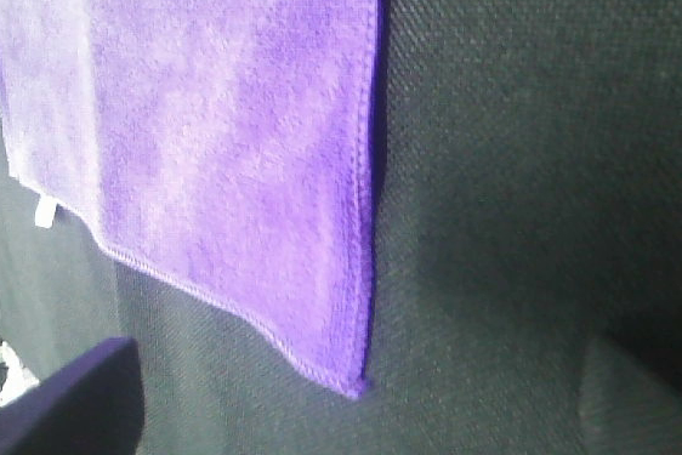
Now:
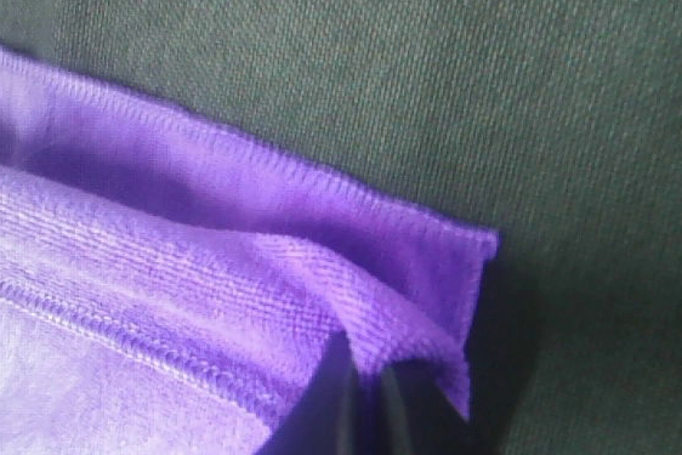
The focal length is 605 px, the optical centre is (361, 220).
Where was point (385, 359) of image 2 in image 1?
moved
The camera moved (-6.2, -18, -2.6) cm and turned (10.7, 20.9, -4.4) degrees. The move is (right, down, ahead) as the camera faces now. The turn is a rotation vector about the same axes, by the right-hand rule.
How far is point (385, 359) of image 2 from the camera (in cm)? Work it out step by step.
In image 1: it moved, so can't triangulate
Estimated depth ≈ 10.2 cm
